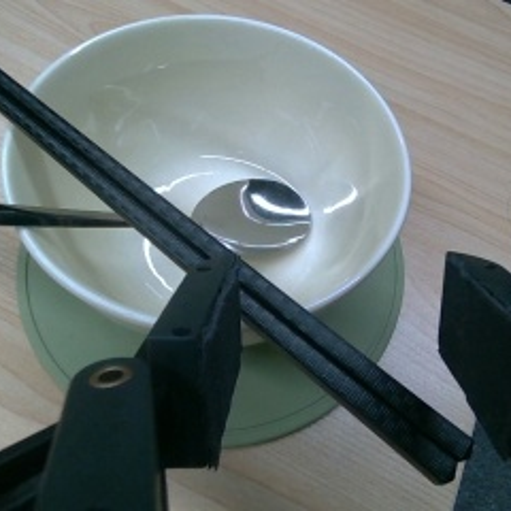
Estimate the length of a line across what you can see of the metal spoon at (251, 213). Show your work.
True size ≈ 2.8 cm
Opposite edges: (251, 179), (251, 250)
Size in the image = 250 - 179 = 71 px
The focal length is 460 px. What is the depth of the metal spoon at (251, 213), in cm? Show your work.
Distance from the camera = focal length * true size / size in the image = 460 * 2.8 / 71 = 18.1 cm
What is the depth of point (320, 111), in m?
0.179
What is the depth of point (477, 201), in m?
0.239
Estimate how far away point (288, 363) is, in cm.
18.0
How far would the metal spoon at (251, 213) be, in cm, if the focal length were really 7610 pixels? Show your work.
Distance from the camera = focal length * true size / size in the image = 7610 * 2.8 / 71 = 300.1 cm
